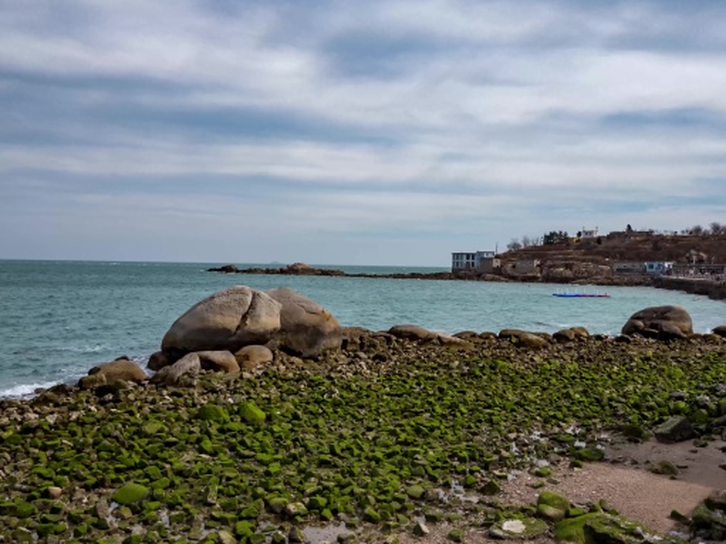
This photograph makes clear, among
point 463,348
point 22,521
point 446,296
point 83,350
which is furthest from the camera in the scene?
point 446,296

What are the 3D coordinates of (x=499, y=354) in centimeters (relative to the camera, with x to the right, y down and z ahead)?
(436, 264, 2092)

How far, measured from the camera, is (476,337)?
25375 millimetres

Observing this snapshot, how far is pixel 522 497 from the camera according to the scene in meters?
8.76

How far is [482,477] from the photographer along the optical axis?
9.48m

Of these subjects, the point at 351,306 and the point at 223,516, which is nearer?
the point at 223,516

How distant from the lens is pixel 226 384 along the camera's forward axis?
600 inches

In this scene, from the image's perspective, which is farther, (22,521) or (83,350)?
(83,350)

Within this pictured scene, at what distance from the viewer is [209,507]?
8320mm

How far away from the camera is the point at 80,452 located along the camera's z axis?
415 inches

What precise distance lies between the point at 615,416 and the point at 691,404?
1904 mm

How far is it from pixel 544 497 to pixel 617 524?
1.04 meters

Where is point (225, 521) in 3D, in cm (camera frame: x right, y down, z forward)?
(-161, 294, 784)

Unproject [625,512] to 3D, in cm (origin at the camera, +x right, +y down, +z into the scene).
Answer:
(336, 307, 828)

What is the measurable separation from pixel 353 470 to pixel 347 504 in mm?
1259

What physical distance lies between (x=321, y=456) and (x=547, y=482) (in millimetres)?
3387

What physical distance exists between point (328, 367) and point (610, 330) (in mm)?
21590

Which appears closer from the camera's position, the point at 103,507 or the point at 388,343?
the point at 103,507

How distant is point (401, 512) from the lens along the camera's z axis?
822 centimetres

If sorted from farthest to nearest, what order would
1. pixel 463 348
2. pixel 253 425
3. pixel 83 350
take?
pixel 83 350, pixel 463 348, pixel 253 425

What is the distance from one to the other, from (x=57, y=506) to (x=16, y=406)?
6494mm

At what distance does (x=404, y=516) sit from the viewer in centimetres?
806

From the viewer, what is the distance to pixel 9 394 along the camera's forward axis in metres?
17.3
